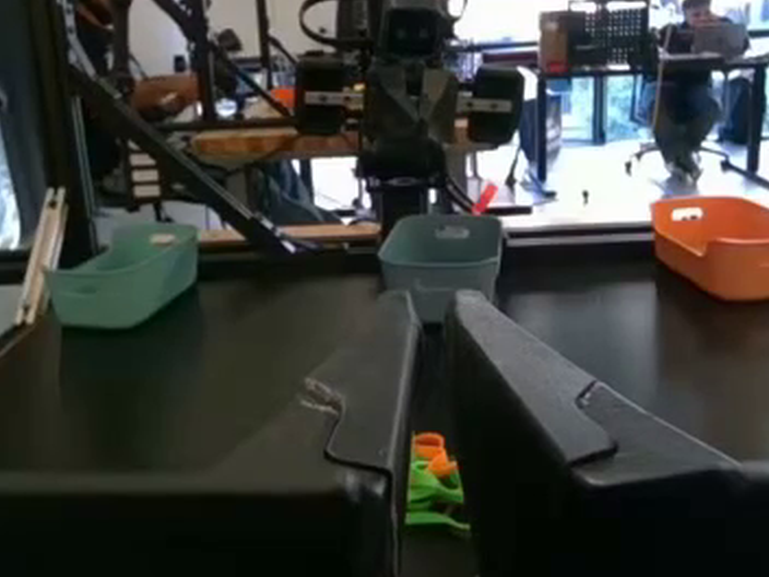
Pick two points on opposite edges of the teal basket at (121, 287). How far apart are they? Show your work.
Physical span ≈ 15.0 cm
Edges: (58, 318), (195, 237)
Span in pixels = √((195 - 58)² + (318 - 237)²) = 159 px
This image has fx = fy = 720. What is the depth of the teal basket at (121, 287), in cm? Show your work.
Distance from the camera = focal length × physical span / span in pixels = 720 × 15.0 / 159 = 67.9 cm
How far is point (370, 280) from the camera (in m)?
0.734
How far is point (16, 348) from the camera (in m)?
0.617
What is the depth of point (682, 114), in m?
3.572
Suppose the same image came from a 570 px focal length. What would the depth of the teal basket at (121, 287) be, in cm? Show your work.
Distance from the camera = focal length × physical span / span in pixels = 570 × 15.0 / 159 = 53.8 cm
